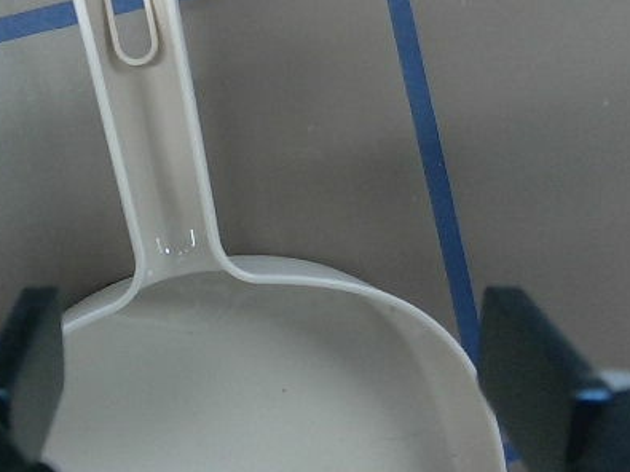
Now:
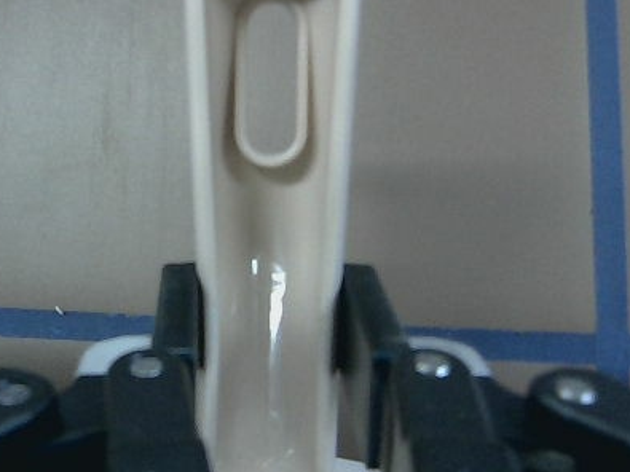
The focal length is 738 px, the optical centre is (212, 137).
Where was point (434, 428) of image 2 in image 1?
on the gripper
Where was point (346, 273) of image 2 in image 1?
on the gripper
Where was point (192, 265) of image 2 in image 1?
on the gripper
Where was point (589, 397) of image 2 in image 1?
on the gripper
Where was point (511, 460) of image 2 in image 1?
on the gripper
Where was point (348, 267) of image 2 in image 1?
on the gripper
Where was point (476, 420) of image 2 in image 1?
on the gripper
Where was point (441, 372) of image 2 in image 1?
on the gripper
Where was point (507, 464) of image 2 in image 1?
on the gripper
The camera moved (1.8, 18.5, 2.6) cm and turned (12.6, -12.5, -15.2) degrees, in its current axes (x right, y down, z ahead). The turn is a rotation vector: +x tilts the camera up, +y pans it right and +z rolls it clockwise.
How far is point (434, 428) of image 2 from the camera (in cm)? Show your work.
In image 1: it moves with the camera, so can't triangulate
Depth: about 8.9 cm
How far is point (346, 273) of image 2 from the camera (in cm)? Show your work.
In image 1: it moves with the camera, so can't triangulate
Depth: about 14.8 cm
